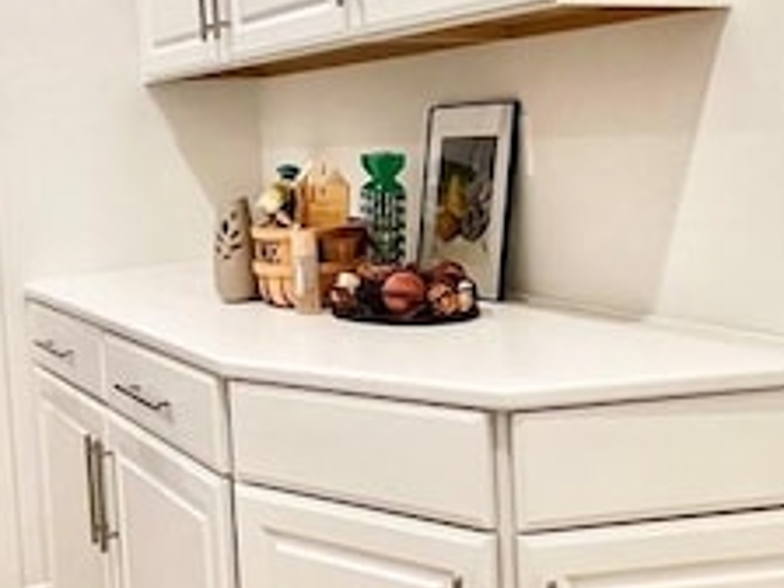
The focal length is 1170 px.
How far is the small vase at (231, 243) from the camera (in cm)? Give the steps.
Opposite edges: (231, 200), (236, 304)
True size ~ 21.0 cm
Size in the image = sqrt((236 - 231)**2 + (304 - 200)**2) = 104 px
Depth = focal length * true size / size in the image = 1170 * 21.0 / 104 = 236.2 cm
